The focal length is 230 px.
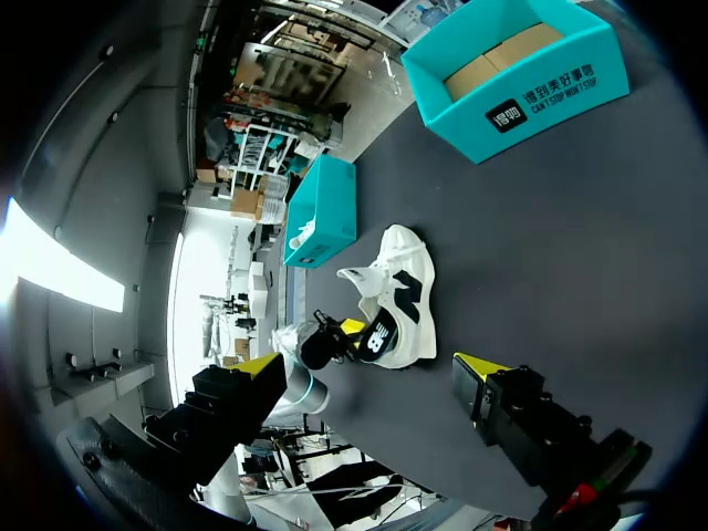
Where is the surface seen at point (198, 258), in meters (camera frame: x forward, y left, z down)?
(3.831, 3.502, -0.291)

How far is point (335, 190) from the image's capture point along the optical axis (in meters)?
0.694

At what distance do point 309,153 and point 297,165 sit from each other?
0.441 meters

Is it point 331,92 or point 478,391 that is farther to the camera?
point 331,92

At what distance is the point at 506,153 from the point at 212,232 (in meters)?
5.207

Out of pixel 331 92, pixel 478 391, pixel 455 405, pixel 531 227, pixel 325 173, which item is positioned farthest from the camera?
pixel 331 92

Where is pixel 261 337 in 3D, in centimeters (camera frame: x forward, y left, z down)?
(223.5, 115.4, 70.2)

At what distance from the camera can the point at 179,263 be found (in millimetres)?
3594

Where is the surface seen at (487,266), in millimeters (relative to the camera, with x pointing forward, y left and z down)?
(343, -191, -10)

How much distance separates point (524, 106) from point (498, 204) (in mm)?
172

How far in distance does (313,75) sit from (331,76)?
0.384 meters

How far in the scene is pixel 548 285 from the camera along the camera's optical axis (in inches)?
9.91

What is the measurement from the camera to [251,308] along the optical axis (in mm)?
2077

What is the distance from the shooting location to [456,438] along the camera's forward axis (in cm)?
32.6

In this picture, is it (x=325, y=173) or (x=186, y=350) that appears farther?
(x=186, y=350)

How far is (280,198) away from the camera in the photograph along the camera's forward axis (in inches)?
110.73

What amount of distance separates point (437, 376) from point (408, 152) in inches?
20.69

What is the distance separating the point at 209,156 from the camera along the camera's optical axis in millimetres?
2786

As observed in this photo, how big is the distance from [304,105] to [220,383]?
3.922 meters

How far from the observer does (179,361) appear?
3.191 meters

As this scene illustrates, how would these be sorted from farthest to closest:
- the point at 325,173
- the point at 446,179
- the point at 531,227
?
the point at 325,173 > the point at 446,179 > the point at 531,227

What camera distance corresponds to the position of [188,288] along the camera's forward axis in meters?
3.618

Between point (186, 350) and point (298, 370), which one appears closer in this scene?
point (298, 370)
